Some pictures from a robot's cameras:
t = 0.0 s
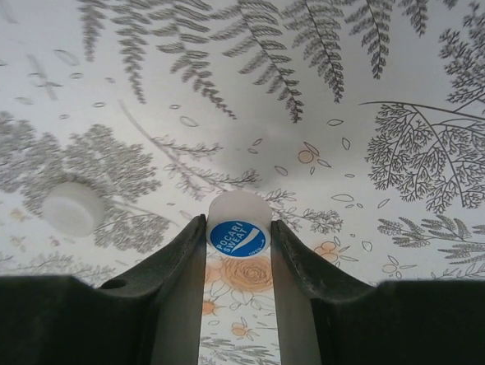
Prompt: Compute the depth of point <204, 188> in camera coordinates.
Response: Point <204, 188> appears at a camera distance of 176mm.

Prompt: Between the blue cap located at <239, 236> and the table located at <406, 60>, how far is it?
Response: A string stretched from the table located at <406, 60> to the blue cap located at <239, 236> would measure 97mm.

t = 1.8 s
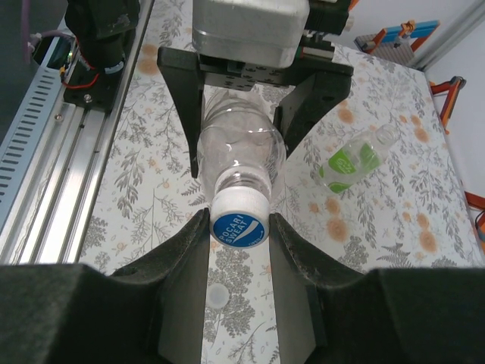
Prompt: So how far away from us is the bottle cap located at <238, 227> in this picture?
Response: The bottle cap located at <238, 227> appears at a camera distance of 141mm.

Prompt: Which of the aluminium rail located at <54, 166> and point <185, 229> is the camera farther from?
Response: Between the aluminium rail located at <54, 166> and point <185, 229>, the more distant from the lens is the aluminium rail located at <54, 166>.

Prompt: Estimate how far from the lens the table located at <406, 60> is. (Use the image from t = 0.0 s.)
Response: Measured from the camera, the table located at <406, 60> is 127mm away.

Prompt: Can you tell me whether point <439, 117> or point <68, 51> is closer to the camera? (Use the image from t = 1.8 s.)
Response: Comparing point <439, 117> and point <68, 51>, the smaller distance from the camera belongs to point <68, 51>.

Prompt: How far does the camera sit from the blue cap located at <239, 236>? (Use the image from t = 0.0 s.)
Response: The blue cap located at <239, 236> appears at a camera distance of 135mm.

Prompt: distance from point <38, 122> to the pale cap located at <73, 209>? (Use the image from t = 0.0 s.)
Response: The vector from point <38, 122> to the pale cap located at <73, 209> has a length of 49mm.

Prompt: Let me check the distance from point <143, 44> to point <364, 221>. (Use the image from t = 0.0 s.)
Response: The direct distance between point <143, 44> and point <364, 221> works out to 140mm.

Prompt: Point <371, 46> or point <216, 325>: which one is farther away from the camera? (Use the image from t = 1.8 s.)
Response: For point <371, 46> versus point <216, 325>, the deeper object is point <371, 46>.

